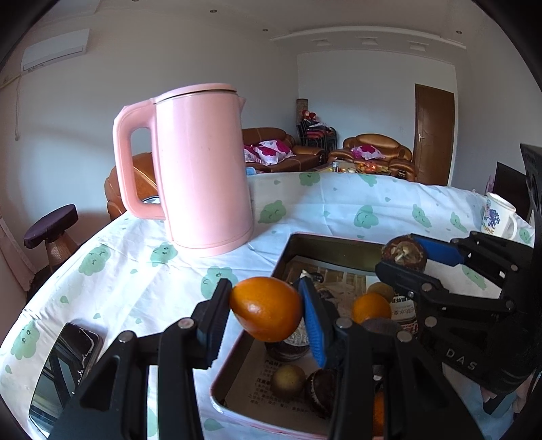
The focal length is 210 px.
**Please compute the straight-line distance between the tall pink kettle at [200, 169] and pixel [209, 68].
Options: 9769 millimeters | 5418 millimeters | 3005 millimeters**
3005 millimeters

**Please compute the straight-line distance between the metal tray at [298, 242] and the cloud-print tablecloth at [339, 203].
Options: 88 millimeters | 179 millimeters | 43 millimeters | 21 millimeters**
179 millimeters

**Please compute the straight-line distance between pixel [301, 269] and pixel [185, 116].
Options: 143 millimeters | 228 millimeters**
228 millimeters

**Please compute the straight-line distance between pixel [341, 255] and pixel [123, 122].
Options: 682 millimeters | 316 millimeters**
316 millimeters

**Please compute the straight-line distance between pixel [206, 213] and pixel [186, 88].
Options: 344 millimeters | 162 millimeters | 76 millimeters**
162 millimeters

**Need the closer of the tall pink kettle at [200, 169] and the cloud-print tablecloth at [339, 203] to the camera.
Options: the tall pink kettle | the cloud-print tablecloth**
the tall pink kettle

